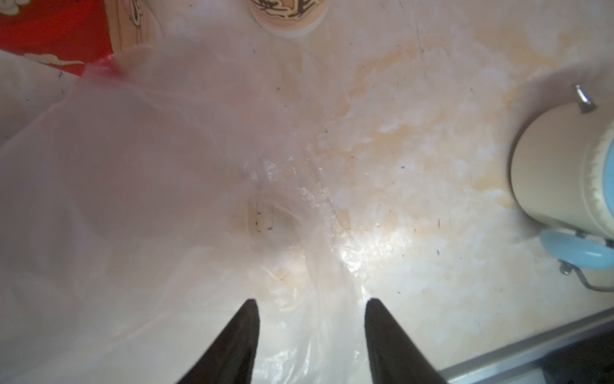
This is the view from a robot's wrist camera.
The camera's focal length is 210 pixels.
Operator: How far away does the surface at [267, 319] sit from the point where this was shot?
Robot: 0.170 meters
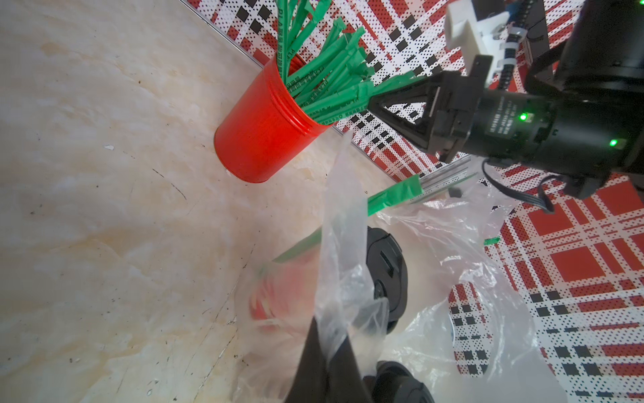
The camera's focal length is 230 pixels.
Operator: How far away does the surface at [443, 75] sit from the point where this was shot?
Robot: 0.209 meters
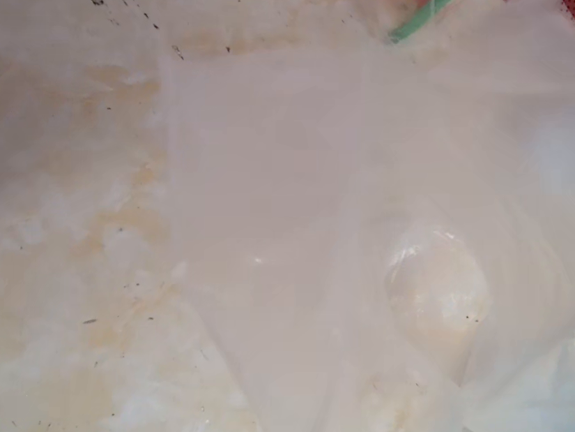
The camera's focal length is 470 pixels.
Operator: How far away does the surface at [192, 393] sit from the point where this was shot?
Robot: 0.314 meters
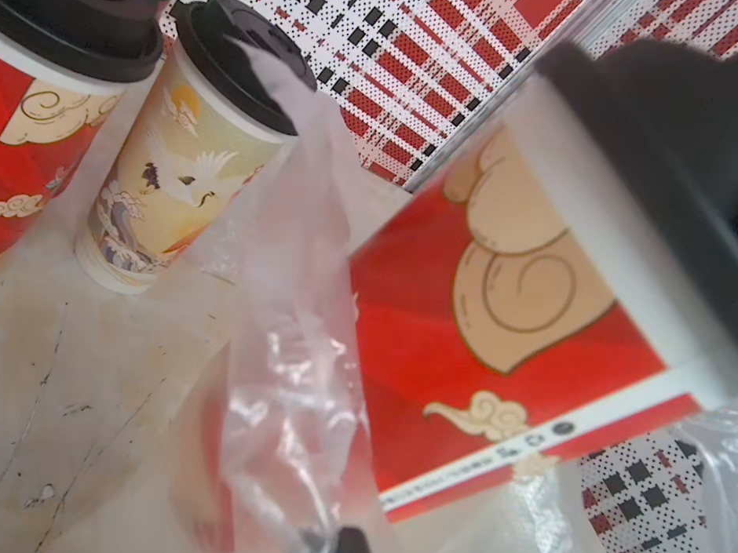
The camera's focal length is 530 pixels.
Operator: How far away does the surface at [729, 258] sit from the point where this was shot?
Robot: 0.088 meters
